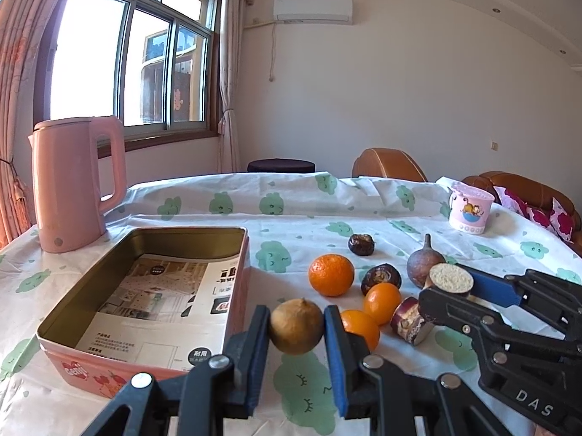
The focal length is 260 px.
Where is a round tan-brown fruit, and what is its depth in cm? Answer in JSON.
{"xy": [297, 322], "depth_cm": 10.3}
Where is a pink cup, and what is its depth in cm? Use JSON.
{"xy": [468, 202], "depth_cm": 42.2}
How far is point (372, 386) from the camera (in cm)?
7.1
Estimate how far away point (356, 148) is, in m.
2.384
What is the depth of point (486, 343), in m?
0.091
